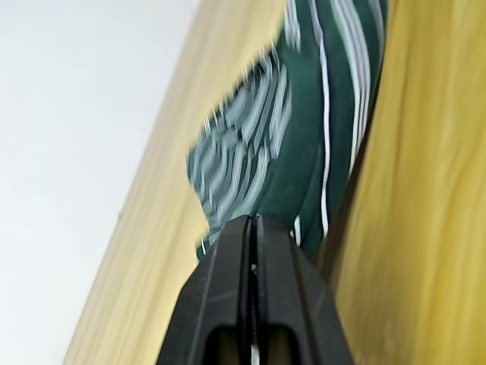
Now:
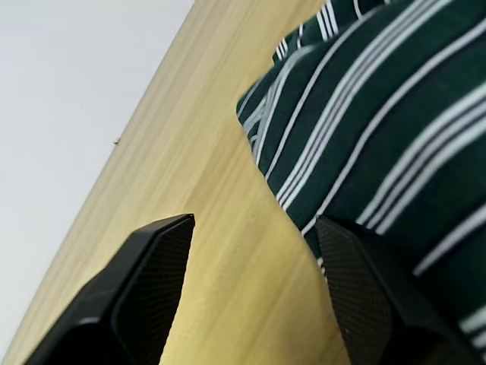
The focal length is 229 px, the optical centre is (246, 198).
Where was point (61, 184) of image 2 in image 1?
[80, 252]
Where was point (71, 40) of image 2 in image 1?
[82, 153]
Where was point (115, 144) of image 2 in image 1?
[119, 218]
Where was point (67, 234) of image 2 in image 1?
[85, 293]
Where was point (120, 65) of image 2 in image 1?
[117, 161]
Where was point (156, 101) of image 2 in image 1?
[145, 180]
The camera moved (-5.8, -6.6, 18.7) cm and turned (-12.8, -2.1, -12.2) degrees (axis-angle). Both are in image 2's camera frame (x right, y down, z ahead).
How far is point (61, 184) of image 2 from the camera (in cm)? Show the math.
In image 1: (80, 252)
Lens distortion: small
Without the rotation = (80, 252) rotated by (12.8, 2.1, 12.2) degrees = (92, 166)
Shift in x = 92 - 61 = 31 px
Pixels from centre = 92 - 246 = -154 px
Depth = (focal length * move right - pixels from centre * move ahead) / shift = (229 * (-5.8) - (-154) * 18.7) / 31 = (-1328.2 - (-2879.8)) / 31 = 1551.6 / 31 = 50.1 cm
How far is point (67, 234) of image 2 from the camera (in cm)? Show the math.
In image 1: (85, 293)
Lens distortion: small
Without the rotation = (85, 293) rotated by (12.8, 2.1, 12.2) degrees = (94, 204)
Shift in y = 204 - 234 = -30 px
Pixels from centre = 204 - 198 = 6 px
Depth = (focal length * move down - pixels from centre * move ahead) / shift = (229 * (-6.6) - 6 * 18.7) / (-30) = (-1511.4 - 112.2) / (-30) = -1623.6 / (-30) = 54.1 cm
